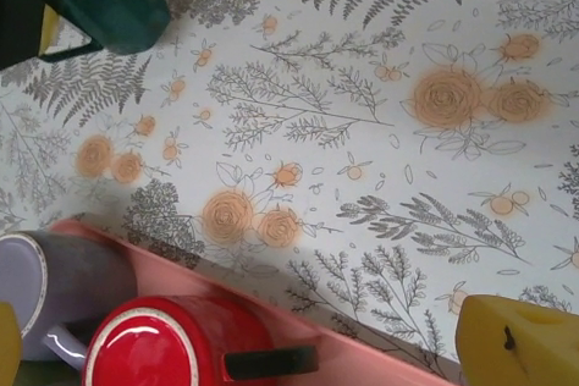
If this image were split down the middle into two tiles, which tile would hold the red mug, right or left?
left
Pushing it toward the image centre, which direction does the red mug go: right or left?
right
